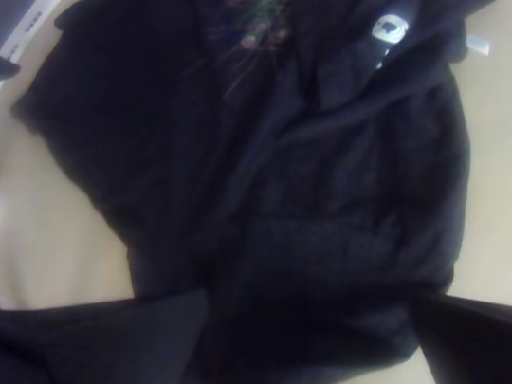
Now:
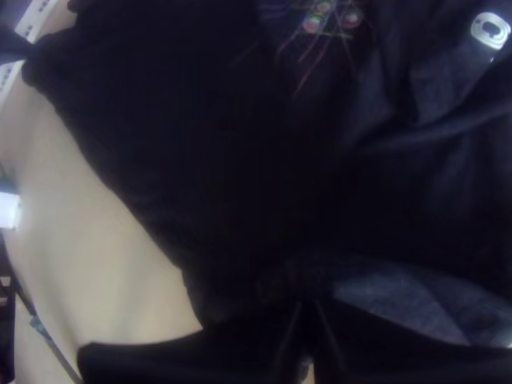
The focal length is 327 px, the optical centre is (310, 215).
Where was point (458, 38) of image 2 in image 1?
[359, 37]
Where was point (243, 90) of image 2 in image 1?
[187, 97]
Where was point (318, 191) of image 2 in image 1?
[238, 173]
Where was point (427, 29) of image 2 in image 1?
[335, 35]
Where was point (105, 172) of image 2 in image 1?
[71, 169]
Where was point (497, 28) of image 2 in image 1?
[394, 26]
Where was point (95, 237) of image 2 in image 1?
[56, 228]
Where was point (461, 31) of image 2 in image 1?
[363, 32]
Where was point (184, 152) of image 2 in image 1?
[136, 149]
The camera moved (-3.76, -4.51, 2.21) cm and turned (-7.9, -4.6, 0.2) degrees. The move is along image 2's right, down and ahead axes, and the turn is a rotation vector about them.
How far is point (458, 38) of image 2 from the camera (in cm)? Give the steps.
Match in image 1: (359, 37)
Lens distortion: too large to triangulate
Depth ≈ 15.7 cm
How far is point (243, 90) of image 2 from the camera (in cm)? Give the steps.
Match in image 1: (187, 97)
Lens distortion: too large to triangulate
Depth ≈ 22.7 cm
